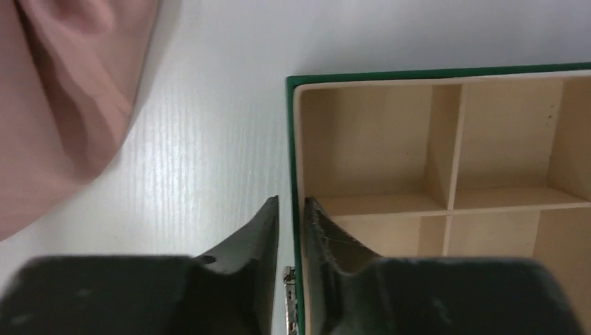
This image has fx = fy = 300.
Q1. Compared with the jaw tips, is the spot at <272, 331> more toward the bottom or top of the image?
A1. bottom

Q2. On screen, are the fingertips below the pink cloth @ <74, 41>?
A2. yes

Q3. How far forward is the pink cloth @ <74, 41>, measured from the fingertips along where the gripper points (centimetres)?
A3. 5.2 centimetres

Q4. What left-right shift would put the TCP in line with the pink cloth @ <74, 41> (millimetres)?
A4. 101 millimetres left

